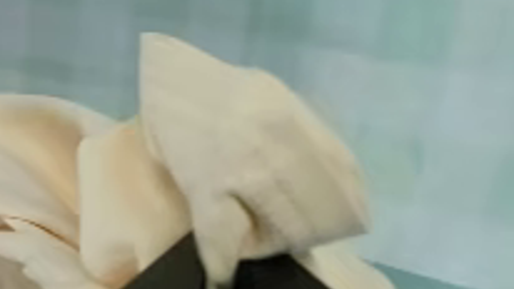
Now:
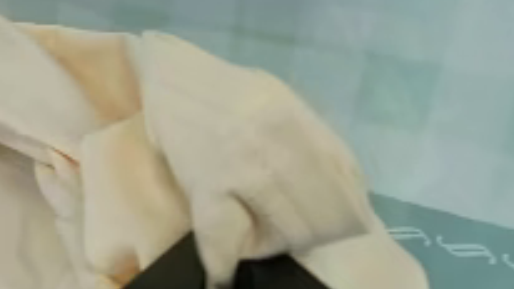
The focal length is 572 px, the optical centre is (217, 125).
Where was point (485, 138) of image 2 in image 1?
[471, 202]
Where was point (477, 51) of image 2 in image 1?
[461, 120]
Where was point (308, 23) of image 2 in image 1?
[304, 92]
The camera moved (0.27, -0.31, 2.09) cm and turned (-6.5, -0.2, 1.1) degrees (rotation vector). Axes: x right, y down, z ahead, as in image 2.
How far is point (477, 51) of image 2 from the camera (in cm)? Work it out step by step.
Match in image 1: (461, 120)
Lens distortion: small
Without the rotation = (461, 120) rotated by (6.5, 0.2, -1.1) degrees = (465, 50)
Disparity in x = 465 − 477 = -12 px
Pixels from centre = 465 − 217 = 248 px
Depth = (focal length × move right − pixels from centre × move ahead) / disparity = (572 × 0.27 − 248 × 2.09) / (-12) = (154.44 − 518.32) / (-12) = -363.88 / (-12) = 30.3 cm
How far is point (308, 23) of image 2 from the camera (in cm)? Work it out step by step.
Match in image 1: (304, 92)
Lens distortion: small
Without the rotation = (304, 92) rotated by (6.5, 0.2, -1.1) degrees = (306, 24)
Disparity in x = 306 − 308 = -2 px, too small to triangulate
Depth ≈ 32.7 cm
